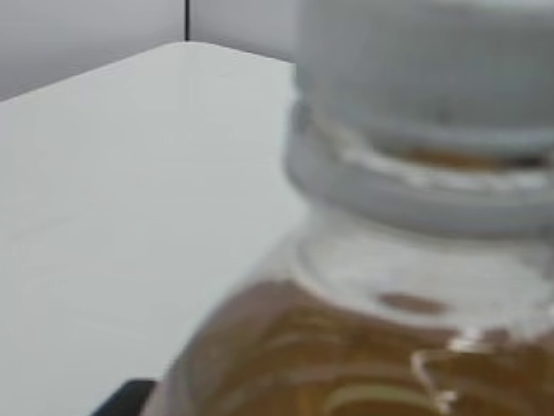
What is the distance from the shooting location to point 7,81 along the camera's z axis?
663mm

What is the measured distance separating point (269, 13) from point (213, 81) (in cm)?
9.2

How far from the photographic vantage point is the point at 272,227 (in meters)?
0.46

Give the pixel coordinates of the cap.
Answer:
(465, 14)

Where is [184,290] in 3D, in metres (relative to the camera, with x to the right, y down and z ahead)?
(-0.042, 0.038, 0.405)

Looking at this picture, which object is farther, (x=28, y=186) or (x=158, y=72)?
(x=158, y=72)

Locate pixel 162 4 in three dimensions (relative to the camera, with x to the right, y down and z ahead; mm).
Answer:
(-97, -174, 751)

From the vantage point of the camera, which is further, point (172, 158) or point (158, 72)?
point (158, 72)

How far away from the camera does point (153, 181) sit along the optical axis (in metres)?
0.51

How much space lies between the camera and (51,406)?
0.33 meters

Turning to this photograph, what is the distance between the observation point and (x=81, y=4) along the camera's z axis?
69.0 cm

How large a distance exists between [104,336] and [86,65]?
38.8cm

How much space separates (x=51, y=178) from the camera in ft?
1.66

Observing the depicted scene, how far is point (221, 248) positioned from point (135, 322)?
0.242ft

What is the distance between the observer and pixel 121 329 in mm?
377

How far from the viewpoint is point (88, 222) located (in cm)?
46.1

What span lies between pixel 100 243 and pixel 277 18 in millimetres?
336
